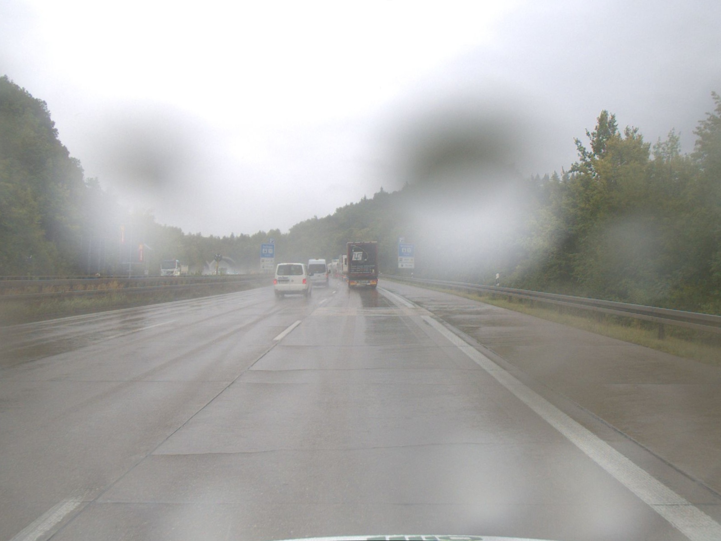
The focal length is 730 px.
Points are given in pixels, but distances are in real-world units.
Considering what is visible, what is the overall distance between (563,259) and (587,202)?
3151mm

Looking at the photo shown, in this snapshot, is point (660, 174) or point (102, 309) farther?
point (660, 174)

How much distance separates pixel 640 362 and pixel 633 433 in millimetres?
5820

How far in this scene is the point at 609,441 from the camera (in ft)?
21.3

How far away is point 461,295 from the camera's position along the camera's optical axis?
4183 centimetres

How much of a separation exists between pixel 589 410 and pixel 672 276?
20941mm

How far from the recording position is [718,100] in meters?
25.8

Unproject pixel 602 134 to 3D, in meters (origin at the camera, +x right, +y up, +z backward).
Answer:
(13.44, 7.19, -39.86)

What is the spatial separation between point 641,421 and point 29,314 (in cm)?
2031

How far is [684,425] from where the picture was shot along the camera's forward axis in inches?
284

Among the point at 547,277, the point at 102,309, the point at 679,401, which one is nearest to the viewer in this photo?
the point at 679,401

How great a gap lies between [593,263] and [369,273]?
3151 cm

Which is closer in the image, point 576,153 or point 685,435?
point 685,435

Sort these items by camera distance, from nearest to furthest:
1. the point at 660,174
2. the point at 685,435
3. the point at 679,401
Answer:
the point at 685,435
the point at 679,401
the point at 660,174

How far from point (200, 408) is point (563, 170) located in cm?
3481

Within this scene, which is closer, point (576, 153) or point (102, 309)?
point (102, 309)

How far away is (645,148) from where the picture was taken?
33.8m

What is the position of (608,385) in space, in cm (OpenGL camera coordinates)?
(330, -146, -958)

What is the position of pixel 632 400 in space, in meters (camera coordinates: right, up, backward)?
(3.27, -1.48, -8.62)

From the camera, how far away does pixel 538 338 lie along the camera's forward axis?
16.1 m

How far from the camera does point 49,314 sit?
80.3 ft

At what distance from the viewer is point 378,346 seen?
204 ft

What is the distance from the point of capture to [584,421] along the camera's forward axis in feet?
24.5
